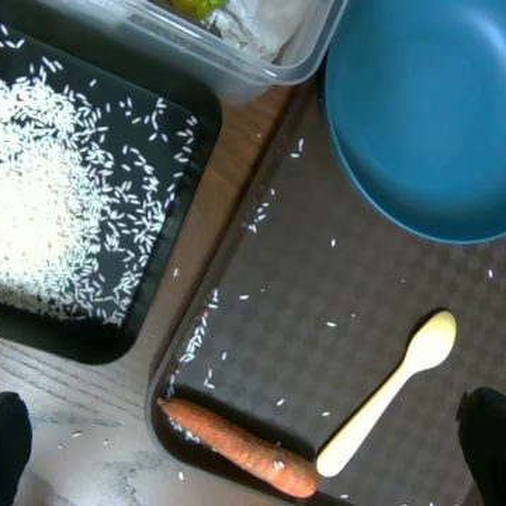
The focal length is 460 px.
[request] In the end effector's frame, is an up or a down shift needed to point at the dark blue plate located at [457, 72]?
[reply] In the tool frame, the vertical direction toward the dark blue plate located at [457, 72] is up.
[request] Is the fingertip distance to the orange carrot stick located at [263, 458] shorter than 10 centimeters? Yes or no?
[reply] No
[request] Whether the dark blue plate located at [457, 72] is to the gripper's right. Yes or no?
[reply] Yes
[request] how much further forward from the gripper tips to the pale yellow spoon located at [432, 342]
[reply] 22.3 centimeters from the fingertips.
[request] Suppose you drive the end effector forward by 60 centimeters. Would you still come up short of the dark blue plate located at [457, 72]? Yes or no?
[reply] No
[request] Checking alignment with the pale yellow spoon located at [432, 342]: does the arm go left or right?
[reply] Right, I think.
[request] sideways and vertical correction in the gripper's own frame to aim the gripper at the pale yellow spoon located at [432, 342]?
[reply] Shift 15.2 centimeters to the right and 15.0 centimeters down.
